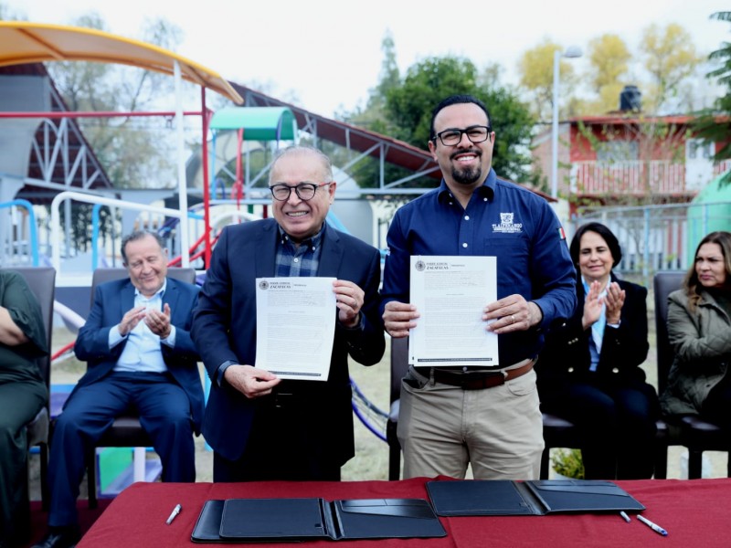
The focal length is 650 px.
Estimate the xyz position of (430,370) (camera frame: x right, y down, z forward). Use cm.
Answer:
(26, 39, 262)

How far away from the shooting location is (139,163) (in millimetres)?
29531

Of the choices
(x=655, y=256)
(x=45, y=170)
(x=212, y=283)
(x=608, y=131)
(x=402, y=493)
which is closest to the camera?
(x=402, y=493)

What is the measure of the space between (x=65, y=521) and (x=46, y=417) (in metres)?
0.56

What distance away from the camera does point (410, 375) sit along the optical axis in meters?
2.71

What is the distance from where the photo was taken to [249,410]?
92.2 inches

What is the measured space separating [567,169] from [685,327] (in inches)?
952

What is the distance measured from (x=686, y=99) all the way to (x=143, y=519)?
1505 inches

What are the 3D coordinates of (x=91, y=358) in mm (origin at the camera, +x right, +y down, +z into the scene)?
(-1552, 479, 3682)

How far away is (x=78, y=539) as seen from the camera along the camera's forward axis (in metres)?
3.29

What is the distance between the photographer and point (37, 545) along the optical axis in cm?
312

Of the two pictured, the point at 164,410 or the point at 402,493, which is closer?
the point at 402,493

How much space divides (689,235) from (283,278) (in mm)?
13575

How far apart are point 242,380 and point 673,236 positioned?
14552mm

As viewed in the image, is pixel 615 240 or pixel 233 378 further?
pixel 615 240

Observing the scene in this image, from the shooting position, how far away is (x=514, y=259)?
2.50 m

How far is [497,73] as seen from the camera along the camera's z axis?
42125mm

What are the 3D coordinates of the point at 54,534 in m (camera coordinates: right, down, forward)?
(-1.53, 1.28, 3.19)

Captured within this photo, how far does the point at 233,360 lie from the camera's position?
2281mm

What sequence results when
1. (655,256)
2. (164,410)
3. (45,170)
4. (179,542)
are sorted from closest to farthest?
1. (179,542)
2. (164,410)
3. (655,256)
4. (45,170)

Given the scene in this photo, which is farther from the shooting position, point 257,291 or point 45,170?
point 45,170

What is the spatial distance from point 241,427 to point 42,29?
3.43 metres

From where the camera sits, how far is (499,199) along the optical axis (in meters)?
2.57
